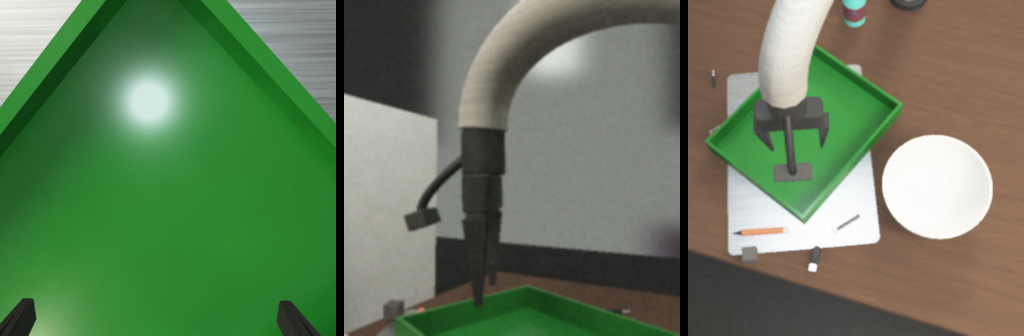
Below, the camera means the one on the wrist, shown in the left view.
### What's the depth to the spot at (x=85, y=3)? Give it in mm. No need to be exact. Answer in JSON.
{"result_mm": 108}

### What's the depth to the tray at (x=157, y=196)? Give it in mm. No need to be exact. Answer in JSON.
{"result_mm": 175}

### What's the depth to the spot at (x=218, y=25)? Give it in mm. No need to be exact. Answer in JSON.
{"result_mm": 120}

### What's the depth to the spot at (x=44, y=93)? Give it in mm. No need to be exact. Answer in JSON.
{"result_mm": 137}

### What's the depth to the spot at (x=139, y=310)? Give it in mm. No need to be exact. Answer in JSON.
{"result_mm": 202}

